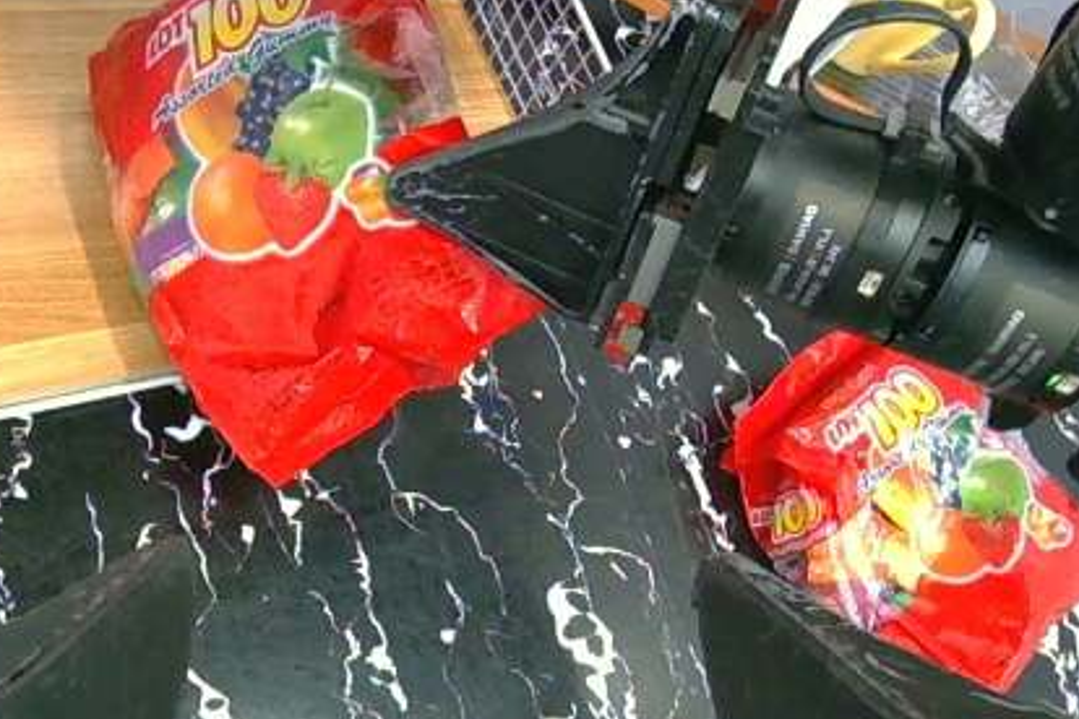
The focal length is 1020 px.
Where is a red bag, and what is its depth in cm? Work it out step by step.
Pixel: (916, 517)
Edges: (770, 388), (1049, 626)
Span in pixels = √((1049 - 770)² + (626 - 388)²) = 367 px
Physical span ≈ 16.8 cm
Depth = focal length × physical span / span in pixels = 1020 × 16.8 / 367 = 46.7 cm
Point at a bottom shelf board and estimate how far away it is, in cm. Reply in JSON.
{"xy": [48, 308], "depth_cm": 38.1}
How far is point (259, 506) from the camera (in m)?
0.401
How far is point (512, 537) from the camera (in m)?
0.443
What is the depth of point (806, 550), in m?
0.475
